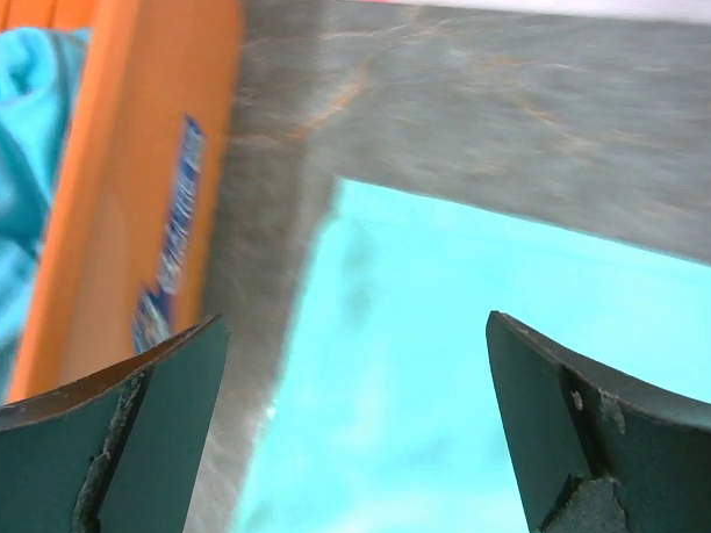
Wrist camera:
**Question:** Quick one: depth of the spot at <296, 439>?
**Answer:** 11.0 inches

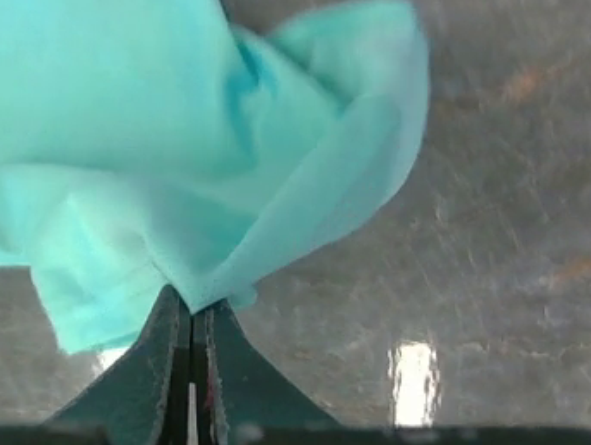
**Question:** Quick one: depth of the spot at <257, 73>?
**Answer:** 14.1 inches

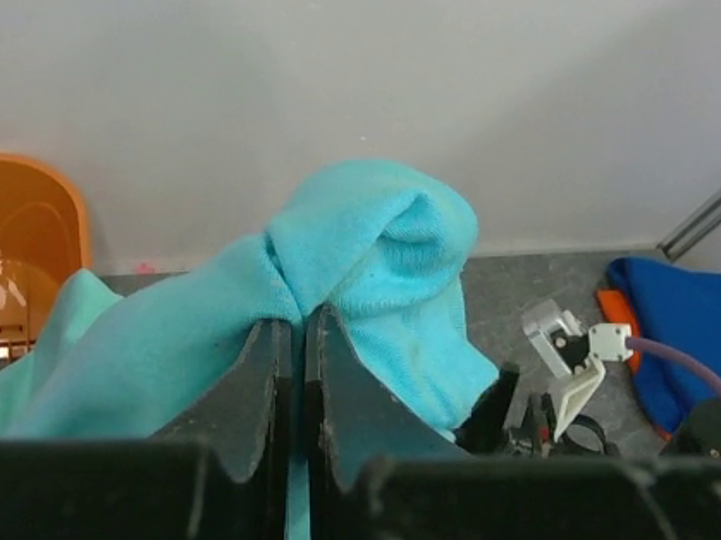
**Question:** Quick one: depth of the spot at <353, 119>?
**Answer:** 25.1 inches

